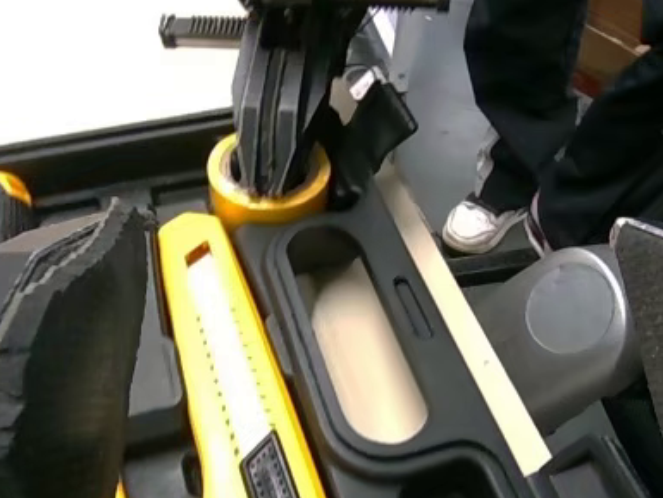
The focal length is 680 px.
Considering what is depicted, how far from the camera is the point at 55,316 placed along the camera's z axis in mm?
66

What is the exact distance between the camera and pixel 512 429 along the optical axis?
22.2 centimetres

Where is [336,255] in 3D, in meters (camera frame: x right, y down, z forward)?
(0.002, 0.003, 0.268)

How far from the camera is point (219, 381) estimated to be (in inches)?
8.54

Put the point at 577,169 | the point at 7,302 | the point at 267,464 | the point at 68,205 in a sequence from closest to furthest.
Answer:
the point at 7,302
the point at 267,464
the point at 68,205
the point at 577,169

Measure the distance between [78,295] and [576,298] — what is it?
396 millimetres

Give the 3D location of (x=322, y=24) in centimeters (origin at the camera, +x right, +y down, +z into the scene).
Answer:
(-0.3, -8.3, 25.7)

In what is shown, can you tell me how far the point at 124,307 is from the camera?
8.6 centimetres

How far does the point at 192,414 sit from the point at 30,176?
127mm

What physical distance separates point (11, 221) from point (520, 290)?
0.35 metres

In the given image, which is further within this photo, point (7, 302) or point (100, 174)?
point (100, 174)

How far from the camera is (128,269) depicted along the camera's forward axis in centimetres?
8.8

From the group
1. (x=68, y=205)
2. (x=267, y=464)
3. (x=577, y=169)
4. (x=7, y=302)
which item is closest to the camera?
(x=7, y=302)

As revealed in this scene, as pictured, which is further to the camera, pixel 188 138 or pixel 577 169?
pixel 577 169

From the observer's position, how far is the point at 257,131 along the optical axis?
0.25 meters

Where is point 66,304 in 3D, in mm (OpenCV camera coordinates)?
(-27, 6, 68)

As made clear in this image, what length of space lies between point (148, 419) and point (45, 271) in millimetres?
149

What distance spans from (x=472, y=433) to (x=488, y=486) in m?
0.02

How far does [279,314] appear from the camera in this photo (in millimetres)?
234

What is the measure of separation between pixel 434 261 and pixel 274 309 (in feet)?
0.25

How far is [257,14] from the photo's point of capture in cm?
25.8

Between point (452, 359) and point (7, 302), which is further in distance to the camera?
point (452, 359)

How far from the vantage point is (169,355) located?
225mm
